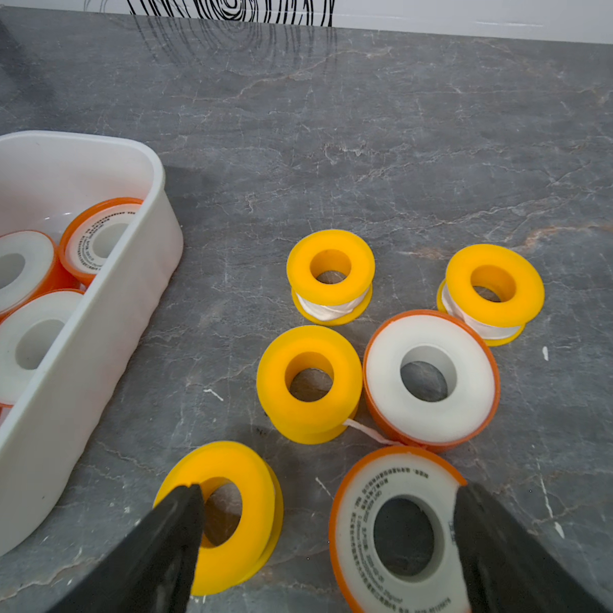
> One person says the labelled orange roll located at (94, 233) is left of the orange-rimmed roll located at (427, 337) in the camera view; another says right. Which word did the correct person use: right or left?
Left
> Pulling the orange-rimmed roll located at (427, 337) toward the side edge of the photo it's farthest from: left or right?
Left
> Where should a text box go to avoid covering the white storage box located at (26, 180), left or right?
Right
